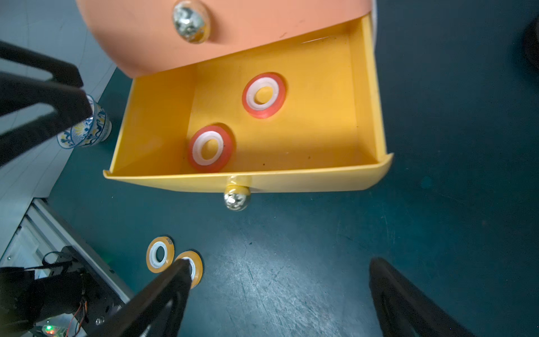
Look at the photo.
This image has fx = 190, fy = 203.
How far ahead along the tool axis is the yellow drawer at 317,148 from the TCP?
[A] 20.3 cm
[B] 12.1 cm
[B]
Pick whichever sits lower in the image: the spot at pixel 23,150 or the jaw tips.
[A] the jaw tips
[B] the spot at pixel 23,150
[A]
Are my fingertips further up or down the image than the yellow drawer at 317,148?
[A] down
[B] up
[A]
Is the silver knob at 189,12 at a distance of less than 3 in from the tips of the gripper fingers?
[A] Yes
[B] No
[B]
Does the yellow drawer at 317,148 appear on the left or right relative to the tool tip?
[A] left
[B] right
[B]
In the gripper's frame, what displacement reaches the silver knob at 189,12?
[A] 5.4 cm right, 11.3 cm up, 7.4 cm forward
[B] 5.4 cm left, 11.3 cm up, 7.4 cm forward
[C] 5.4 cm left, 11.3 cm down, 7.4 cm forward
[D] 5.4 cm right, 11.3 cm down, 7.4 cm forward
[B]
